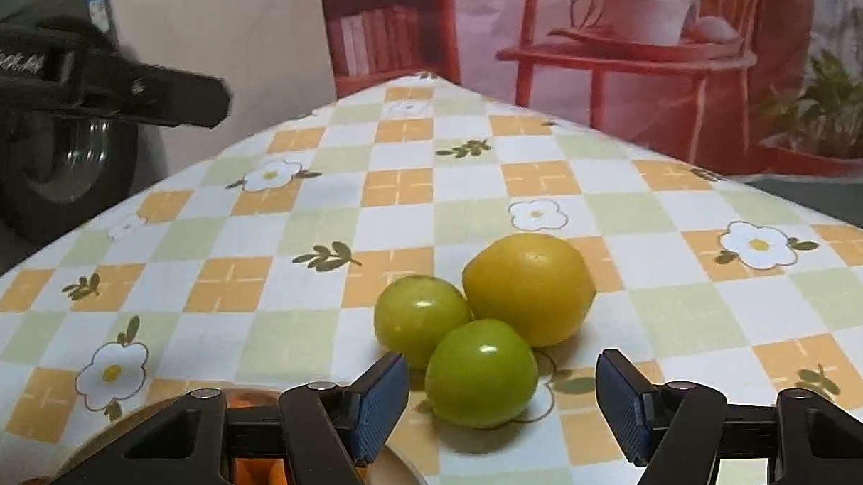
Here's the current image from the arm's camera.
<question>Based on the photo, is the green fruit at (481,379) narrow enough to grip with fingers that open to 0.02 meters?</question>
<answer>No</answer>
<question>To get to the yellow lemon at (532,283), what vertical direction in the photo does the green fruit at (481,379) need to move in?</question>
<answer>Up</answer>
